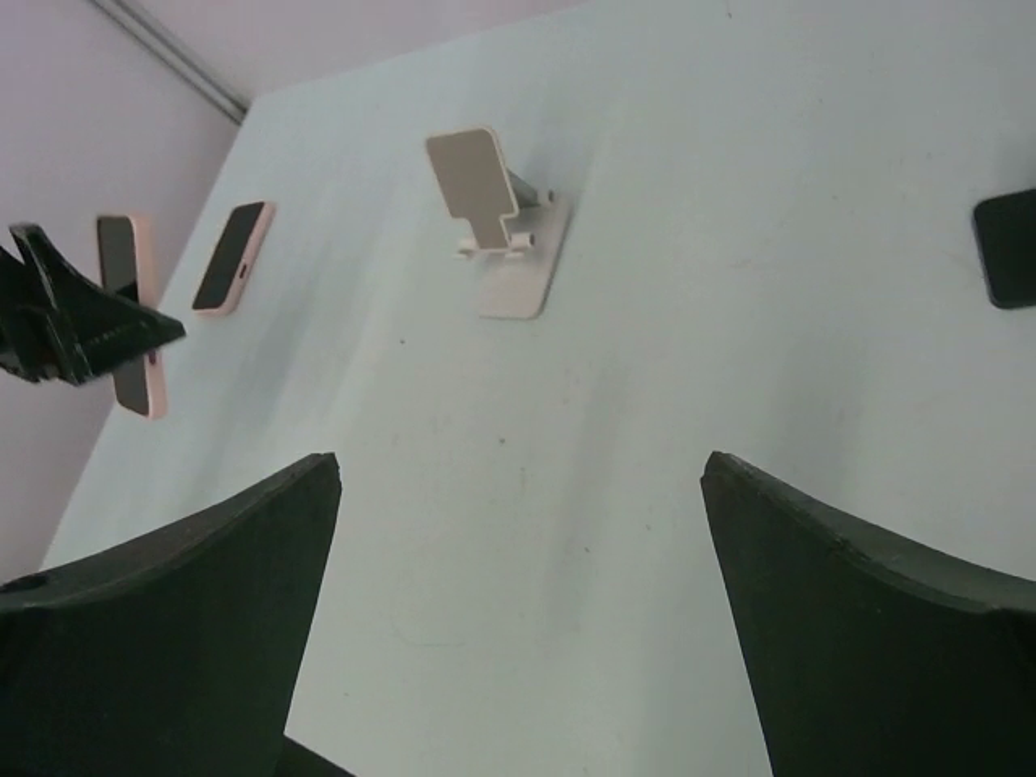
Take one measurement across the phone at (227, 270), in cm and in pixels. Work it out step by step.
True span: about 14.7 cm
Opposite edges: (210, 314), (255, 203)
Apparent span = sqrt((255 - 210)^2 + (314 - 203)^2) = 120 px
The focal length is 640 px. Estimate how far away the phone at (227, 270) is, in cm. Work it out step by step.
Depth = focal length * true span / apparent span = 640 * 14.7 / 120 = 78.4 cm
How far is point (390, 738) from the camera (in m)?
0.428
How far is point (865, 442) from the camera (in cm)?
35.1
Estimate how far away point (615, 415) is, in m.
0.435
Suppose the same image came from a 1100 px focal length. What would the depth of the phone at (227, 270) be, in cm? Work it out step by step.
Depth = focal length * true span / apparent span = 1100 * 14.7 / 120 = 134.8 cm
